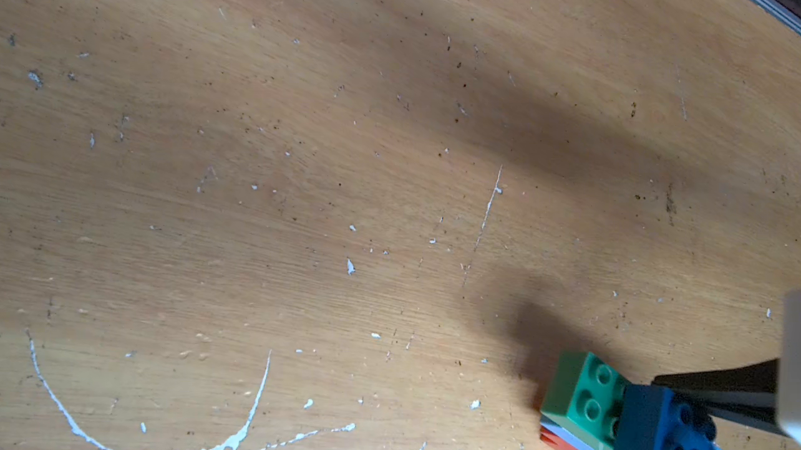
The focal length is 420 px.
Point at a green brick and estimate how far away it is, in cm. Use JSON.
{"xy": [582, 401], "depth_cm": 20.4}
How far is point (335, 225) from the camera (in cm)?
23.5
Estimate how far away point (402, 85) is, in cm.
26.5
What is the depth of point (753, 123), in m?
0.416
